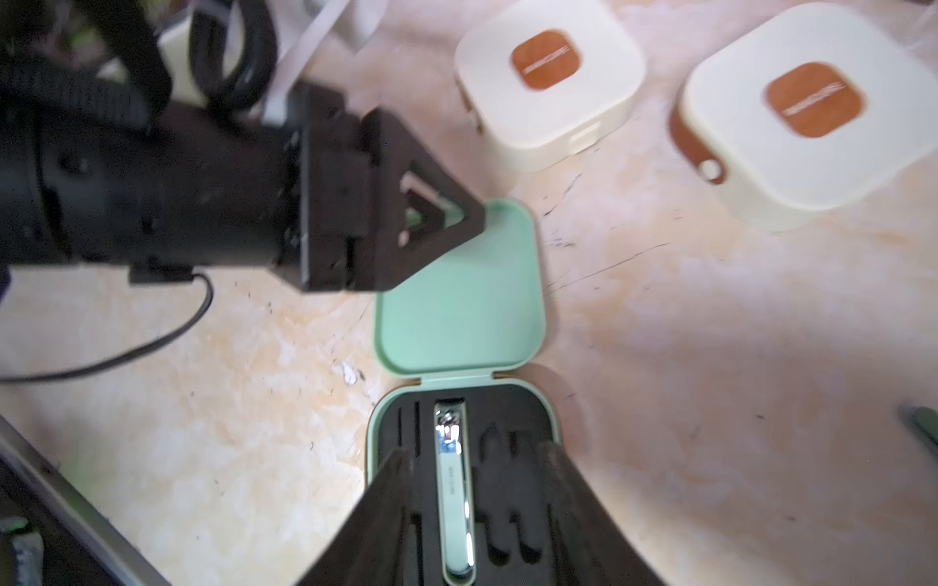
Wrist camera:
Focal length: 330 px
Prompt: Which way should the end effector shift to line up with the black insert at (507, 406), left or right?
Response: Right, judging by the image.

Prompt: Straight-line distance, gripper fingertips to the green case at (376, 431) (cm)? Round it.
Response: That's about 12 centimetres.

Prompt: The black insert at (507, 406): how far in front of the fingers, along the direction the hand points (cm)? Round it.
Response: 8 centimetres in the pointing direction.

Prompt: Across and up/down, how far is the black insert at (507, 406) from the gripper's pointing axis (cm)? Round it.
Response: Move 2 centimetres right and 5 centimetres down.

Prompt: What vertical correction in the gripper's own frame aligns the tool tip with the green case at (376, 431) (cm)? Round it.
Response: The gripper should go 7 centimetres down.

